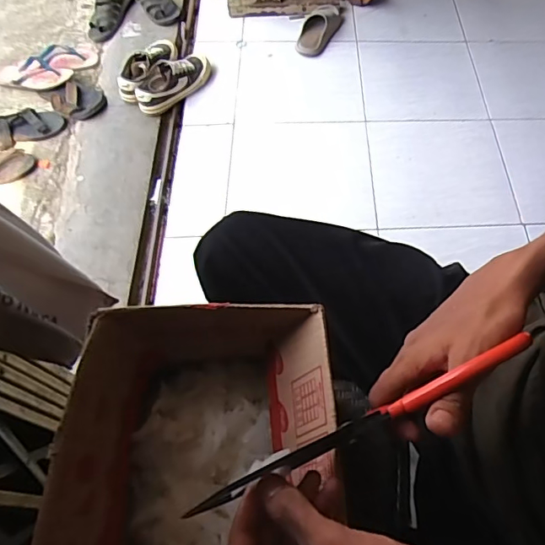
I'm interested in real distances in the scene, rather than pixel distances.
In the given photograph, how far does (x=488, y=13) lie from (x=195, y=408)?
1.755 m

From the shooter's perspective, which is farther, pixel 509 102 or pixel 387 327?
pixel 509 102

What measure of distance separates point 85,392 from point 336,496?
188 mm

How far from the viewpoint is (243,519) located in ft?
0.915

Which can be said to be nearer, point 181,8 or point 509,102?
point 509,102

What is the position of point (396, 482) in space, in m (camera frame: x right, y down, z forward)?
(0.121, 0.198, 0.456)

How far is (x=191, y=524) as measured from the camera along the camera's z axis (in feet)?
1.324

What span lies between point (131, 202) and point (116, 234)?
0.322ft

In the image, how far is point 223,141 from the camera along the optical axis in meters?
1.397

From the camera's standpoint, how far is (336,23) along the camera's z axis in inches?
60.27

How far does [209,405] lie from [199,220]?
89.3cm

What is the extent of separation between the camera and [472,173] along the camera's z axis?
1.256m

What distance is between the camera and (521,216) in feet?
3.837

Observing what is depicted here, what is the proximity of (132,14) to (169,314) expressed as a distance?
155.6 centimetres

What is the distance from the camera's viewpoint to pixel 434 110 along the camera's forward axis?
4.470ft

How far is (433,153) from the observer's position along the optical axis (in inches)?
51.06

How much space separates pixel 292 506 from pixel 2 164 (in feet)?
4.711

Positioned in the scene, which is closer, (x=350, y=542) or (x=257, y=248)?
(x=350, y=542)

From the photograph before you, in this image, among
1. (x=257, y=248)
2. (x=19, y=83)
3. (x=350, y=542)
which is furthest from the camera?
(x=19, y=83)

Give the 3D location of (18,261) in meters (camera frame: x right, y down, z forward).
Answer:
(-0.202, -0.013, 0.444)

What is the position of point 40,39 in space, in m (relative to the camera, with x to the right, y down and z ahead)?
(-0.732, -0.768, 1.664)

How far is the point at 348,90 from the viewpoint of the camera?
1.426 m

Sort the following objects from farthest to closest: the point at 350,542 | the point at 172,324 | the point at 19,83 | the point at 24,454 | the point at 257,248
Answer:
the point at 19,83 > the point at 24,454 > the point at 257,248 > the point at 172,324 > the point at 350,542
